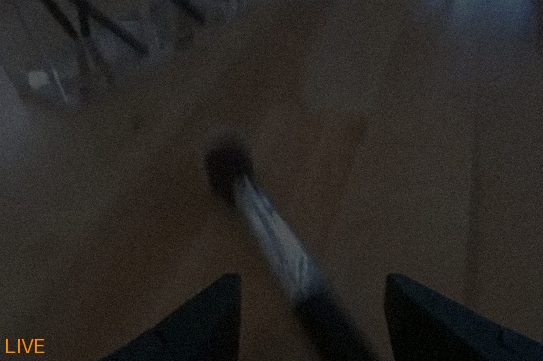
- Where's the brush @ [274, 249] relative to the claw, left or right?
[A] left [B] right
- A
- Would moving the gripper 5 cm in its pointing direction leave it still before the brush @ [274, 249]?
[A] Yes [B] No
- B
